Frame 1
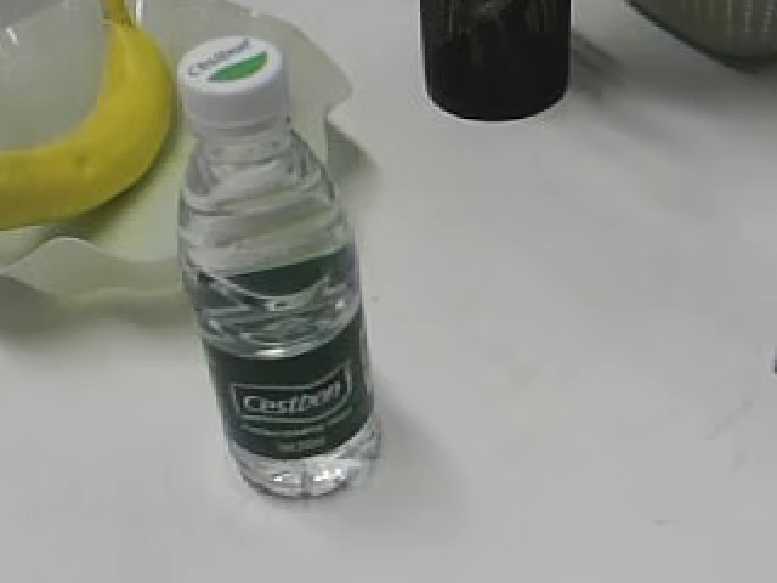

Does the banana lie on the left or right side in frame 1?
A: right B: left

B

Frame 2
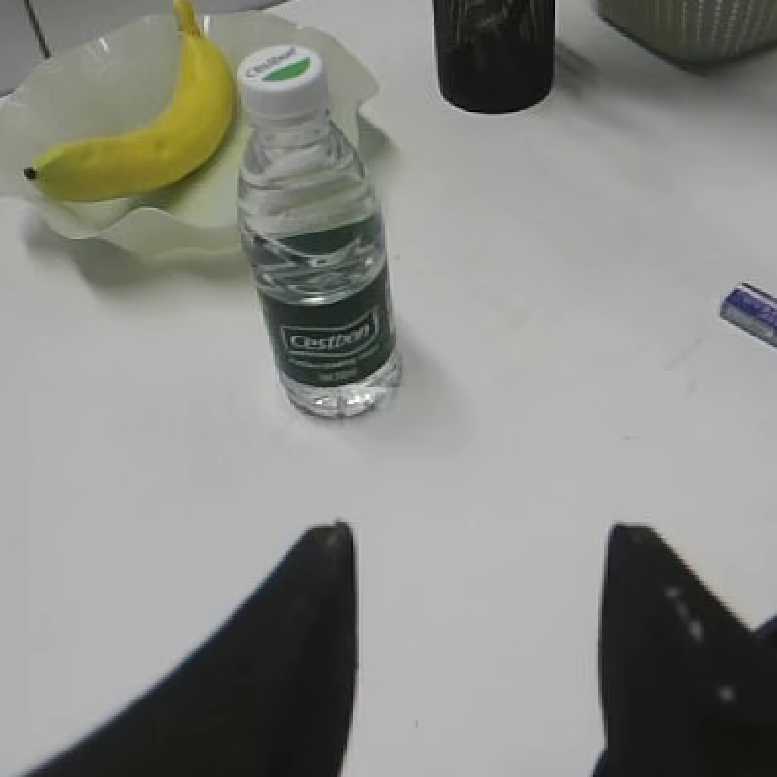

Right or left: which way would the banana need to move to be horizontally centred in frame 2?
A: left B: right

B

